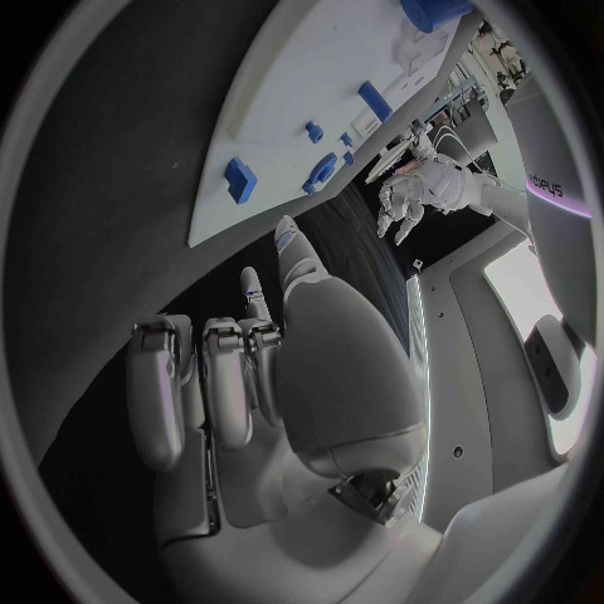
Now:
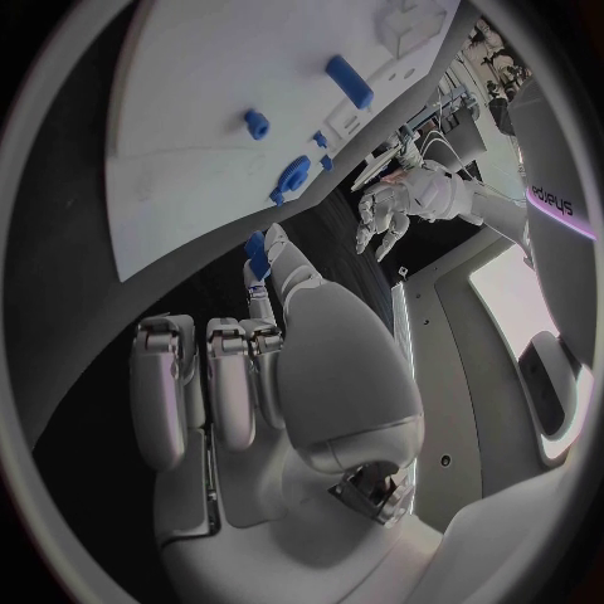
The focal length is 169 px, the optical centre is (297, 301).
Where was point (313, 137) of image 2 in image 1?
[341, 138]
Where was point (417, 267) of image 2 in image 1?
[432, 260]
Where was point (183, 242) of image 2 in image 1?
[237, 220]
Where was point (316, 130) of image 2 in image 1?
[343, 131]
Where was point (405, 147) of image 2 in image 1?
[418, 139]
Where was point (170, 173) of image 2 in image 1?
[248, 160]
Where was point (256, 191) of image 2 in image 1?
[294, 182]
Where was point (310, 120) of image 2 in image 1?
[341, 125]
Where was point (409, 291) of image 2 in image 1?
[424, 284]
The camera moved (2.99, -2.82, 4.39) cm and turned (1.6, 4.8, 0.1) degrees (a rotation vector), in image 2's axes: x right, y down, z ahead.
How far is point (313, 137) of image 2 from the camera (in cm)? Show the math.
In image 1: (341, 138)
Lens distortion: too large to triangulate
Depth ≈ 18.8 cm
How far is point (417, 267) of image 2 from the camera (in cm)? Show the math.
In image 1: (432, 260)
Lens distortion: too large to triangulate
Depth ≈ 258.5 cm
